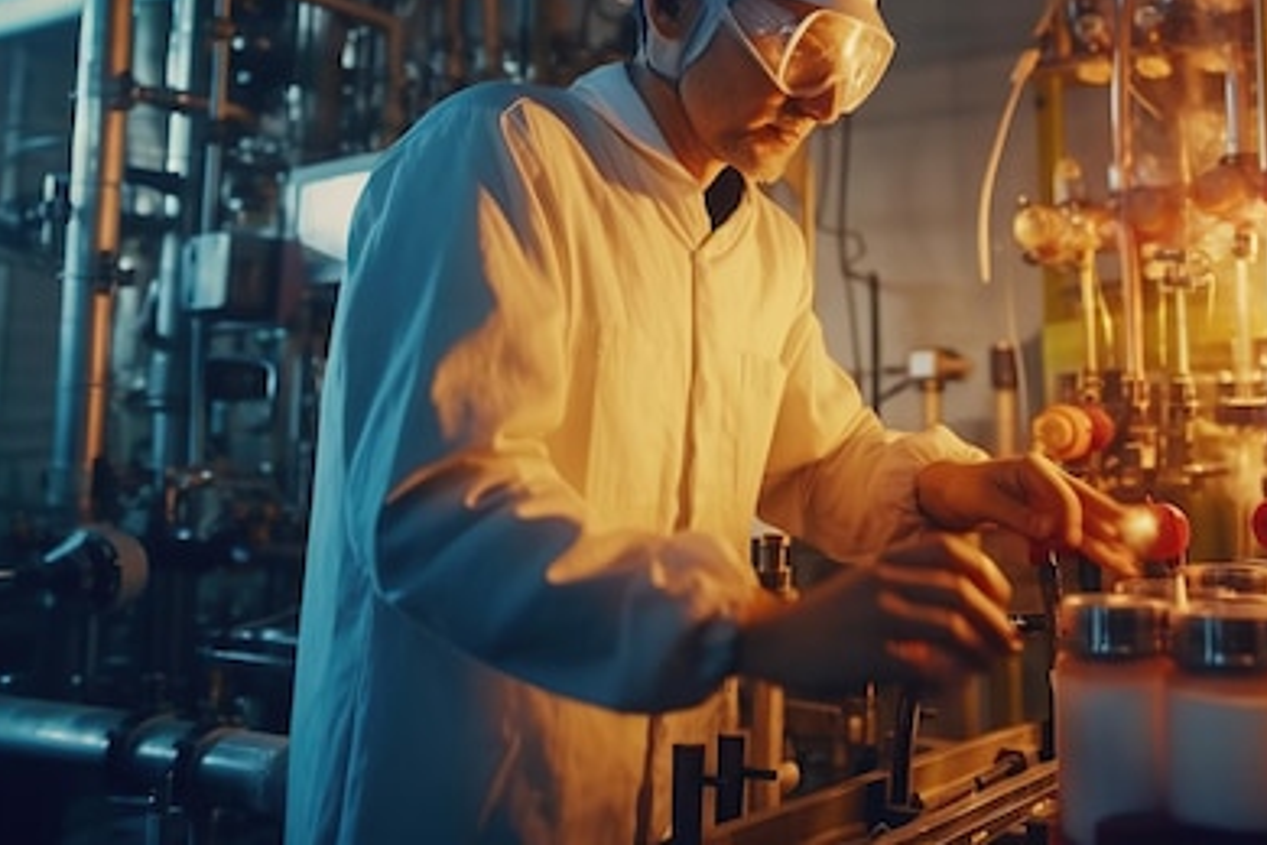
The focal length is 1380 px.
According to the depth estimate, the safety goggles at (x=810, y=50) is 1.22 metres from the camera.
